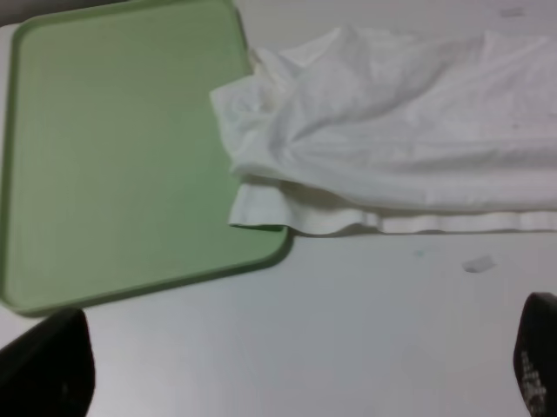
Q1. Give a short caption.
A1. White cloth beside a green tray

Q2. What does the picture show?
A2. A crumpled white cloth lies on a white surface, partly overlapping a green tray, with dark gripper fingers at the lower corners.

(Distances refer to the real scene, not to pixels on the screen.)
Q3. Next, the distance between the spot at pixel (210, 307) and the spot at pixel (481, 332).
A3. 227 mm

